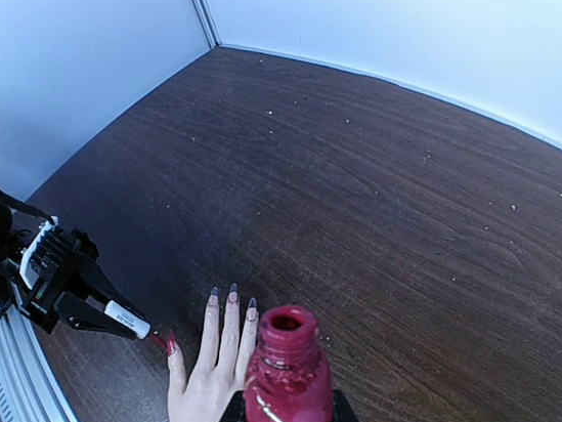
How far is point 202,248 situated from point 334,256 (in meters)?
0.17

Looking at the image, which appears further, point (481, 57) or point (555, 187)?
point (481, 57)

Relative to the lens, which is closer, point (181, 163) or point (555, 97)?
point (555, 97)

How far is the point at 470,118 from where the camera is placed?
1.576 feet

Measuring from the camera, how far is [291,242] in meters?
0.41

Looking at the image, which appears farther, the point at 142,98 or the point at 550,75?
the point at 142,98

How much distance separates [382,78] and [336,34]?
127 mm

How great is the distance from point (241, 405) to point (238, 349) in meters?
0.26

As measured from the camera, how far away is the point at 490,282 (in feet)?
1.06

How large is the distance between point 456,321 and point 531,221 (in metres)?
0.17

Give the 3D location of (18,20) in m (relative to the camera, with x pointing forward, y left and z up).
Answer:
(0.494, 0.533, 0.393)

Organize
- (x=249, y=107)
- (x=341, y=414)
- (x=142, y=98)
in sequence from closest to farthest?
(x=341, y=414) → (x=249, y=107) → (x=142, y=98)

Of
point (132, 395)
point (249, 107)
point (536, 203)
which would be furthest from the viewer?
point (249, 107)

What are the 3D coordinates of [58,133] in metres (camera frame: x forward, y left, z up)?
(0.674, 0.510, 0.181)

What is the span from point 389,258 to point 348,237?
5.5cm

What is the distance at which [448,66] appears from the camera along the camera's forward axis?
492mm

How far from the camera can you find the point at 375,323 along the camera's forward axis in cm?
32.9

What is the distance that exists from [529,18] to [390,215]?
1.142ft

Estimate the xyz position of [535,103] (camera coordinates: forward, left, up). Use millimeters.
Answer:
(416, -389, 167)

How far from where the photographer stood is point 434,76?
526 millimetres

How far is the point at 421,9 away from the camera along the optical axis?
0.46 m

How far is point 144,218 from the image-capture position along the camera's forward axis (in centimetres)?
49.5

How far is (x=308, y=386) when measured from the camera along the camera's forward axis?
6.7cm
